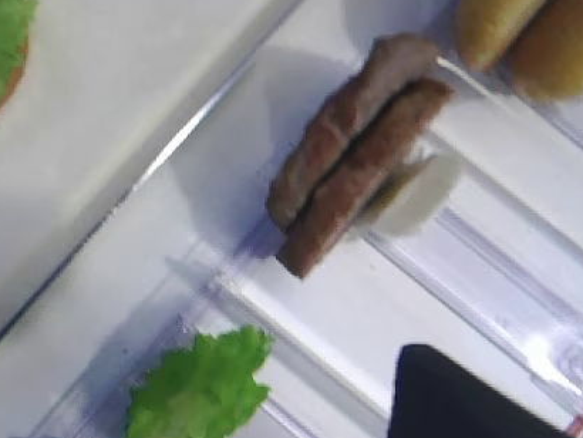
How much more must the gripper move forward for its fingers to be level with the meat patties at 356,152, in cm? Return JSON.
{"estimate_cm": 11.6}

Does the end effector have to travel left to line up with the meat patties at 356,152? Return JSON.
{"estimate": false}

